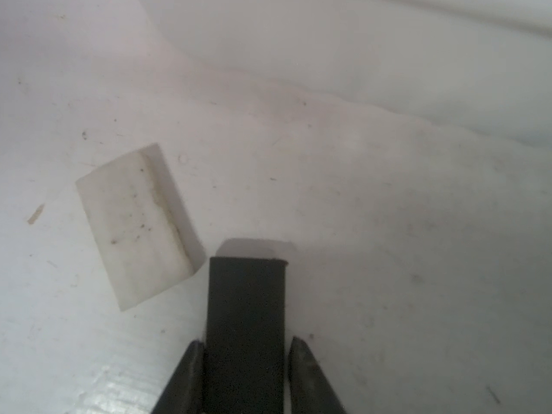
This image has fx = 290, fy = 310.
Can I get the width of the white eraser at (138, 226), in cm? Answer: 2.6 cm
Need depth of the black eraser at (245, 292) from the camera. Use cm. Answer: 9.2 cm
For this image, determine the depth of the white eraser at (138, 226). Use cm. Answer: 9.5 cm
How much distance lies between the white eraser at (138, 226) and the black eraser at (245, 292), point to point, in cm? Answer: 4.0 cm
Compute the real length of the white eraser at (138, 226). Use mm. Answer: 44 mm
